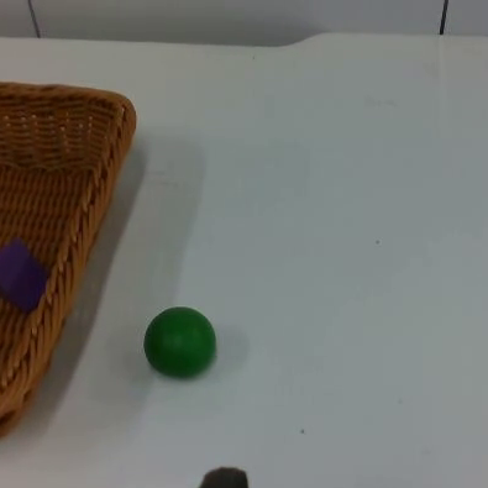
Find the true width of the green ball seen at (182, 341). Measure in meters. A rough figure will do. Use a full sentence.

The estimated width of the green ball seen at (182, 341) is 0.04 m.

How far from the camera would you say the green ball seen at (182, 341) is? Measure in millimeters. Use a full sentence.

The depth of the green ball seen at (182, 341) is 444 mm.

